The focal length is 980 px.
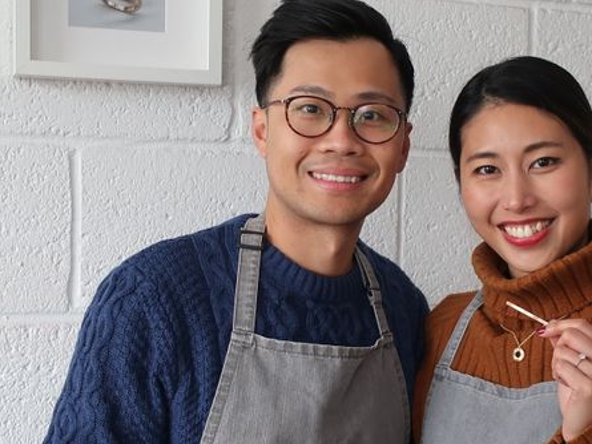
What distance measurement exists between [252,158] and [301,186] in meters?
0.41

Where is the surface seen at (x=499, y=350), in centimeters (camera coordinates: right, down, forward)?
(26, 17, 124)

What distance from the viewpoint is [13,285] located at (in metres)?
1.48

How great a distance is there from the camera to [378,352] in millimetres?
1241

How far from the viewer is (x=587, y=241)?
4.06 feet

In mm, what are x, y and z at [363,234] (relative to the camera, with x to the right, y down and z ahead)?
(113, 21, 1613)

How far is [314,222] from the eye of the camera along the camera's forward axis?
1181mm

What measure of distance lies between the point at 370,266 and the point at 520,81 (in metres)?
0.31

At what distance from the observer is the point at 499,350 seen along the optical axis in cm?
124

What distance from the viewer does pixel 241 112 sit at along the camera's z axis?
1542mm

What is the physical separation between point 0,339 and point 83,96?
14.8 inches

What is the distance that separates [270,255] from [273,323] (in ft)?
0.28

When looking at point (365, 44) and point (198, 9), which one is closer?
point (365, 44)

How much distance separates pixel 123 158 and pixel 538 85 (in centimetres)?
64

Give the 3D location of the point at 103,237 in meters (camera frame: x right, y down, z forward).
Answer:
(-0.29, 0.02, 1.50)

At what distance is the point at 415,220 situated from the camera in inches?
64.0

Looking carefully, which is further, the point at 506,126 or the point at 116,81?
the point at 116,81

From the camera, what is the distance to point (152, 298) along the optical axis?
113cm

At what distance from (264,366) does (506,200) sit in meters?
0.36

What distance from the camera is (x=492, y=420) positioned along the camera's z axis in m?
1.20
